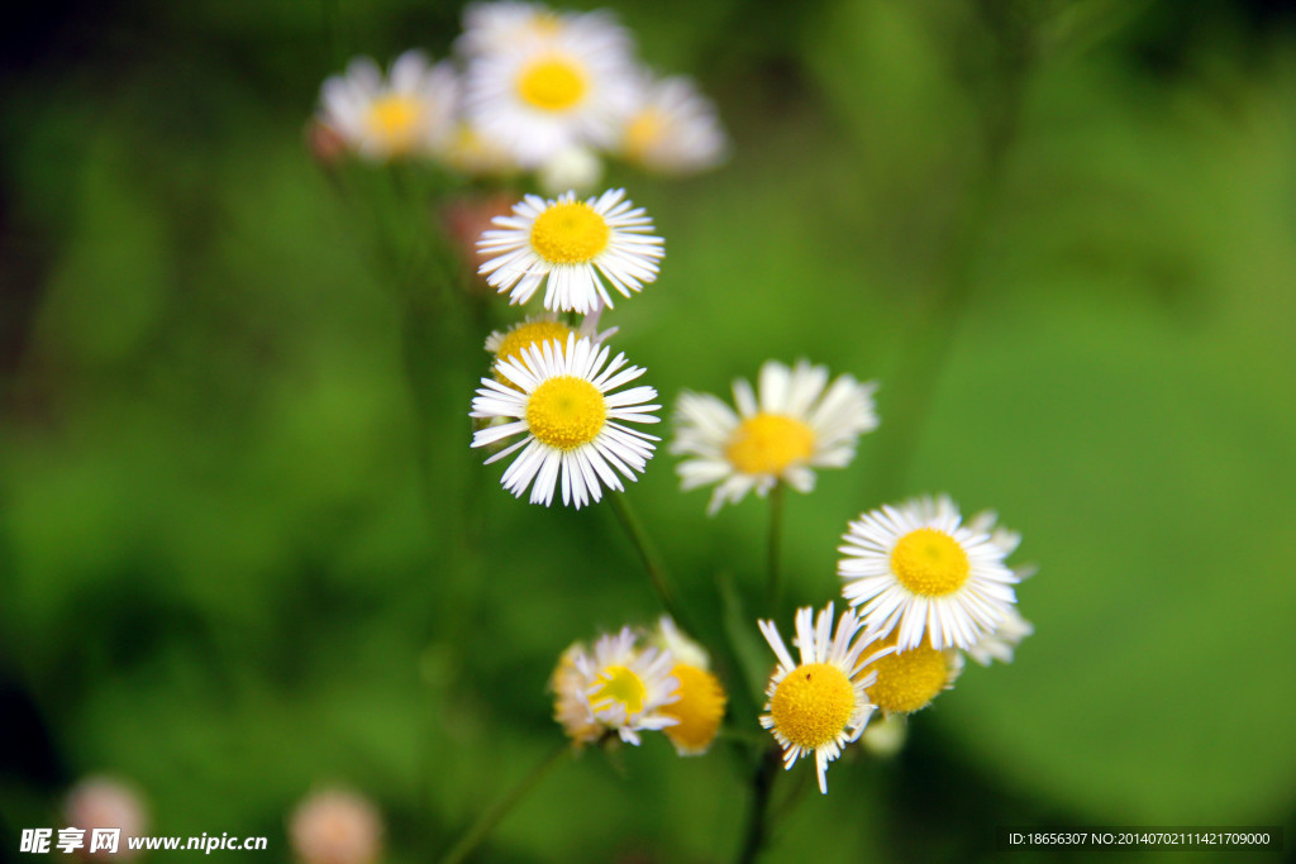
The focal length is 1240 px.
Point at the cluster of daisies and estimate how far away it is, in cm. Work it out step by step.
Position in the image: (639, 690)
Opposite edges: (549, 685), (725, 695)
Apparent size = √((725 - 549)² + (695 - 685)²) = 176 px
Real size ≈ 1.3 cm
Distance from the camera = focal length × real size / apparent size = 1240 × 1.3 / 176 = 9.2 cm
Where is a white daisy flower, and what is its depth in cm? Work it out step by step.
Position in the image: (771, 430)
Opposite edges: (670, 450), (872, 401)
Apparent size = √((872 - 670)² + (450 - 401)²) = 208 px
Real size ≈ 1.8 cm
Distance from the camera = focal length × real size / apparent size = 1240 × 1.8 / 208 = 10.7 cm
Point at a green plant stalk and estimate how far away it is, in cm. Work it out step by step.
Position in the image: (648, 558)
Opposite edges: (613, 492), (689, 633)
Apparent size = √((689 - 613)² + (633 - 492)²) = 160 px
Real size ≈ 1.2 cm
Distance from the camera = focal length × real size / apparent size = 1240 × 1.2 / 160 = 9.3 cm
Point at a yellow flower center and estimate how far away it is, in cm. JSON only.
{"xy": [908, 678], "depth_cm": 9.2}
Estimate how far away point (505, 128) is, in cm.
13.5
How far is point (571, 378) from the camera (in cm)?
9.2
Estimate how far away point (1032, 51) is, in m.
0.14
